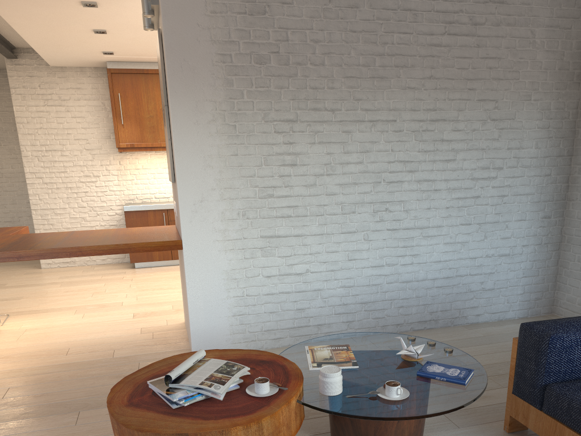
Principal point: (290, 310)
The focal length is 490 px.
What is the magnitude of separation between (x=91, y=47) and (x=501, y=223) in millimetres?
5080

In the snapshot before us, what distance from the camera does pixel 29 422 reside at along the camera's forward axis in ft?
9.61

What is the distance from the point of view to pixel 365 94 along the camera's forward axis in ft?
11.9

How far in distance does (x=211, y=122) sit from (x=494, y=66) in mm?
2248

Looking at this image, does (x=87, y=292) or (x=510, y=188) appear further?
(x=87, y=292)

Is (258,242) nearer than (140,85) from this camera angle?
Yes

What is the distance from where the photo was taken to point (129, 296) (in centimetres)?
576

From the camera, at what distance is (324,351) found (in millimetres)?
2732

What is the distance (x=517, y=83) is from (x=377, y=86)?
3.96 feet

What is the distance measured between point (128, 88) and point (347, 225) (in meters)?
4.63

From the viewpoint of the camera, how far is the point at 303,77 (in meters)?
3.48

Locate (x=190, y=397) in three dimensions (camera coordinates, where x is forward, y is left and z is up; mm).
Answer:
(2096, 422, -370)

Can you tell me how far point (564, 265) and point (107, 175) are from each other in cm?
620

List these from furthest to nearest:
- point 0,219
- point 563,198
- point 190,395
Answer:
point 0,219, point 563,198, point 190,395

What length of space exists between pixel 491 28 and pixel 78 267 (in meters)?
6.30

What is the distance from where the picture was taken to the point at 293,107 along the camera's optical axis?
352cm

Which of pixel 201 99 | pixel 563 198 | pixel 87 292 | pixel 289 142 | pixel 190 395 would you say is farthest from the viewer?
pixel 87 292

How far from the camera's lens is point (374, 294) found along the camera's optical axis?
4.09 metres

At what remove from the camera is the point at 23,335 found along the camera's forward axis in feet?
14.7

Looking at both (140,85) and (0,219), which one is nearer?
(140,85)

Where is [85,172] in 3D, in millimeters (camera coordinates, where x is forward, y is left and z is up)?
(7313, 3024, 2039)

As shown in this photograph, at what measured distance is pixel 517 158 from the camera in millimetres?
4097

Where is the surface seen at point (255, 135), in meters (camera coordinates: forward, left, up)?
(3.50, 0.25, 1.24)
